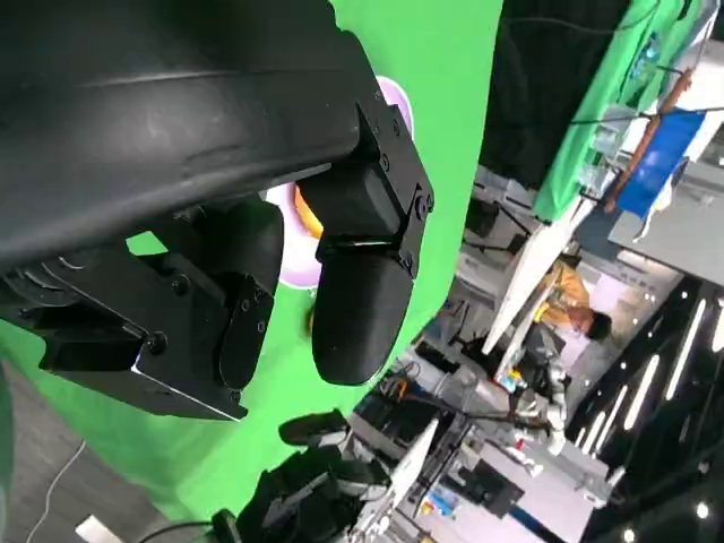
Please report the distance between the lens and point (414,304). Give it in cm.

Around 77.6 centimeters

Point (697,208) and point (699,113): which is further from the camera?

Point (697,208)

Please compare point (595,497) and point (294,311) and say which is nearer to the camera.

Point (294,311)

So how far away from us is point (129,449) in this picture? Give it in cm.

Around 36.5 centimeters

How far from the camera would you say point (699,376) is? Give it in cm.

Around 383.7 centimeters

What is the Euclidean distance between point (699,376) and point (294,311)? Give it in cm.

Around 457.5 centimeters

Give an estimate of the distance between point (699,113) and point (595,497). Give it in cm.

Around 237.5 centimeters

